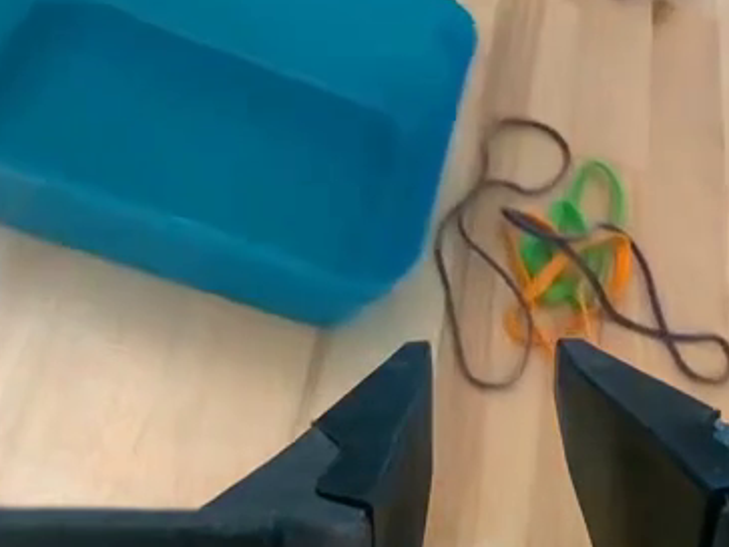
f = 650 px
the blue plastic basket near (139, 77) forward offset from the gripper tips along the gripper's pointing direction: 18.0 centimeters.
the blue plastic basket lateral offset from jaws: 13.0 centimeters to the left.
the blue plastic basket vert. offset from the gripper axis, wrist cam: 3.7 centimeters up.
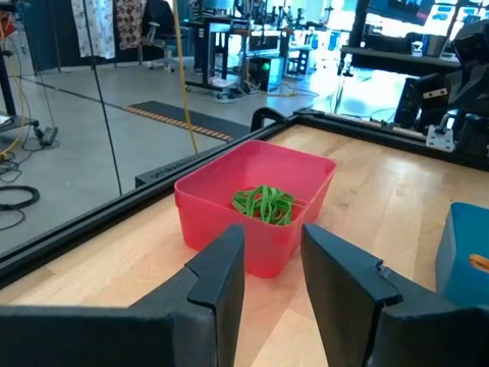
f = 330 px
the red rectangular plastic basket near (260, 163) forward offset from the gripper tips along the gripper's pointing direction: 34.9 centimeters.
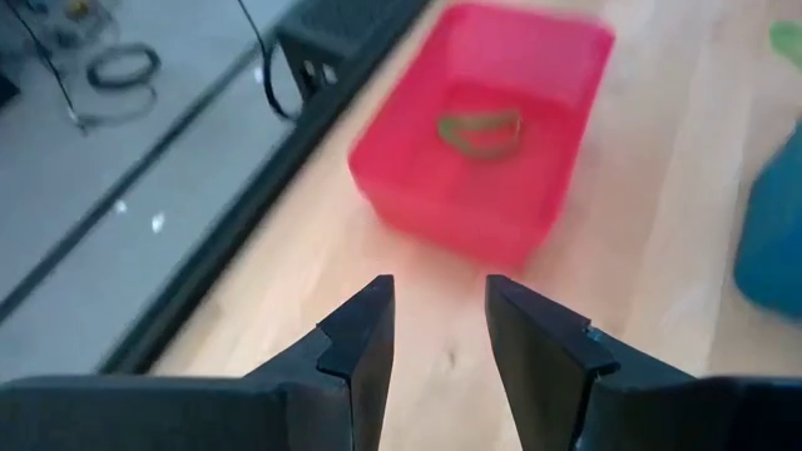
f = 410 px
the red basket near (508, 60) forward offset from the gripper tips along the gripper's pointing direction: 26.6 centimeters.
